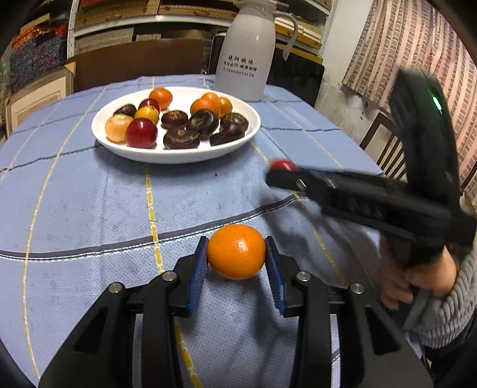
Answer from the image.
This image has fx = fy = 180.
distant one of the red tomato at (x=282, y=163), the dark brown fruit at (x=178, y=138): dark brown fruit
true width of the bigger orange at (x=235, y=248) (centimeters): 3.5
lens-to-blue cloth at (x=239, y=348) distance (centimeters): 9.4
